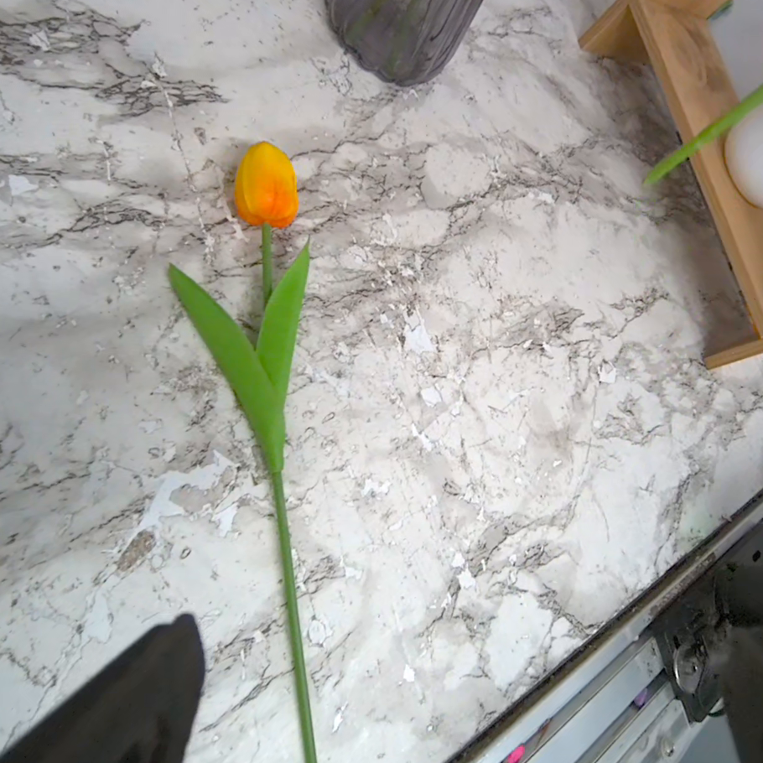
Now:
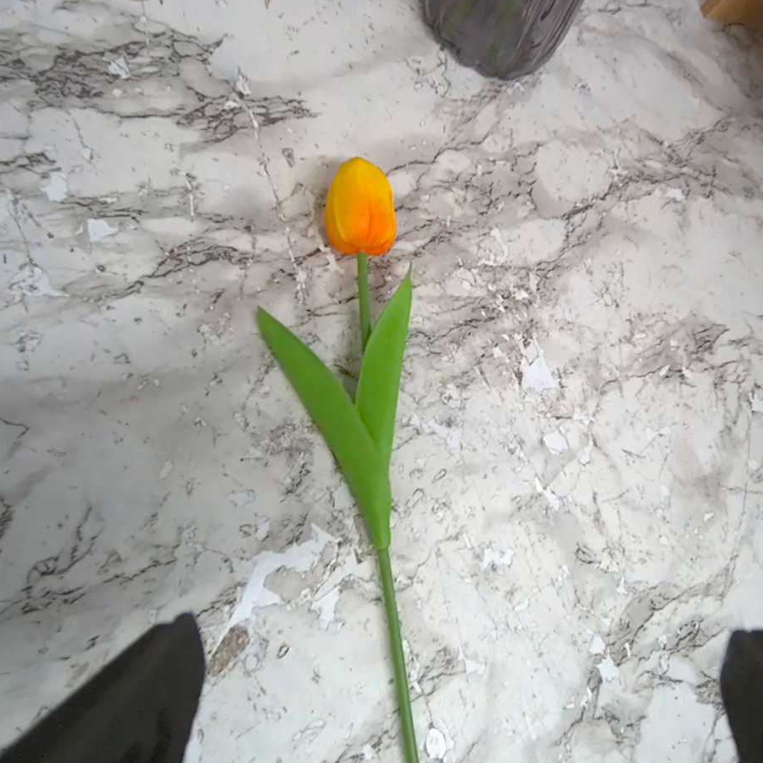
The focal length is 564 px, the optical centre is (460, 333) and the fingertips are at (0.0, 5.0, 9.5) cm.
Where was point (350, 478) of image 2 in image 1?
[250, 415]
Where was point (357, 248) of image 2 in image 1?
[262, 220]
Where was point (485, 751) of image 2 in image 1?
[359, 639]
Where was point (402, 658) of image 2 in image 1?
[290, 563]
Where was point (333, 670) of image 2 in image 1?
[229, 570]
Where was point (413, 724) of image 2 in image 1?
[298, 616]
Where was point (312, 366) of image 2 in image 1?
[218, 319]
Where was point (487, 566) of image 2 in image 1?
[367, 493]
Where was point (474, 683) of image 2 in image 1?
[352, 586]
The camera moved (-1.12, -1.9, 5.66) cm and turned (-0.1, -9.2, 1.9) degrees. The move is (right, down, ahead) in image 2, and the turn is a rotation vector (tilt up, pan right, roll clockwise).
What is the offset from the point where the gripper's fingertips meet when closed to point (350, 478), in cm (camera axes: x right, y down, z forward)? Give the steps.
Match in image 1: (250, 415)
Lens distortion: small
Without the rotation = (250, 415) rotated by (0.1, 9.2, -1.9) degrees = (351, 416)
Shift in y = 416 - 478 = -62 px
Pixels from centre = 416 - 333 = 83 px
Depth = (focal length × move down - pixels from centre × move ahead) / shift = (564 × (-1.9) - 83 × 5.66) / (-62) = (-1071.6 - 469.78) / (-62) = -1541.38 / (-62) = 24.9 cm
Right of the camera ≈ -4.8 cm
Down from the camera ≈ 6.0 cm
Offset = (right, down, depth) - fingertips = (-4.8, 6.0, 24.9) - (0.0, 5.0, 9.5) = (-4.8, 1.0, 15.4) cm
Between the fingers? no
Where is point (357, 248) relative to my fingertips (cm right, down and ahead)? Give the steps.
Match in image 1: (262, 220)
Lens distortion: small, but non-square pixels can throw off triangulation
Depth ≈ 27.0 cm
Right of the camera ≈ -4.9 cm
Down from the camera ≈ -3.8 cm
Offset = (right, down, depth) - fingertips = (-4.9, -3.8, 27.0) - (0.0, 5.0, 9.5) = (-4.9, -8.8, 17.5) cm
Between the fingers? no
